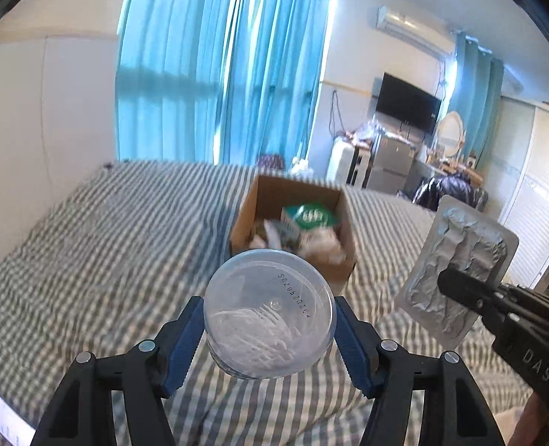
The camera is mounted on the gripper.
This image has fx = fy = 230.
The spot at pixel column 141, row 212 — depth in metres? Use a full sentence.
The spot at pixel column 141, row 212 appears at a camera distance of 0.475 m.

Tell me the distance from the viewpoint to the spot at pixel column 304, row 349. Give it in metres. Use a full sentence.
The z-distance from the camera to the spot at pixel column 304, row 349 is 0.088 m.

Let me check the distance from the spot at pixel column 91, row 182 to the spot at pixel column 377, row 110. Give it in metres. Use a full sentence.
Taking depth into account, the spot at pixel column 91, row 182 and the spot at pixel column 377, row 110 are 2.286 m apart.

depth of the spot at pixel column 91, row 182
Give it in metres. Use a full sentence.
In camera coordinates, the spot at pixel column 91, row 182 has a depth of 0.520 m.

